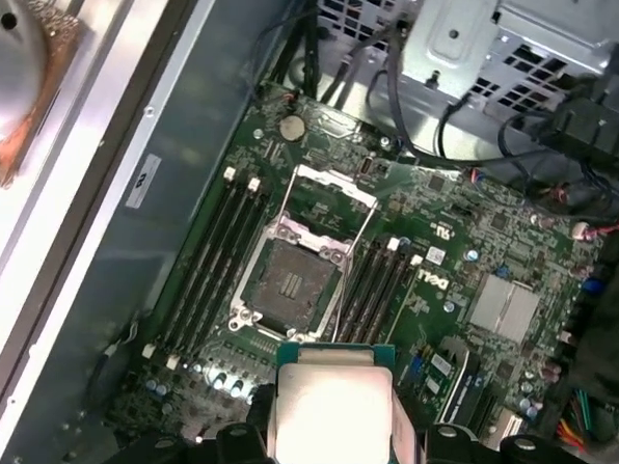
<question>What's the distance between the spot at pixel (477, 425) and the spot at pixel (511, 309), in metres? Just the number.</question>
<answer>0.093</answer>
<question>Is the spot at pixel (477, 425) in excess of 0.18 m from the lens? Return a boolean.</question>
<answer>true</answer>
<question>What distance separates the spot at pixel (236, 140) from the spot at pixel (431, 288), in metres? Just the number.</question>
<answer>0.195</answer>
<question>Guess how far the spot at pixel (379, 437) is from the lens. In metres, please. Just the number.</question>
<answer>0.150</answer>
<question>Is it the spot at pixel (171, 115) or the spot at pixel (236, 140) that's farther from the camera?</question>
<answer>spot at pixel (236, 140)</answer>
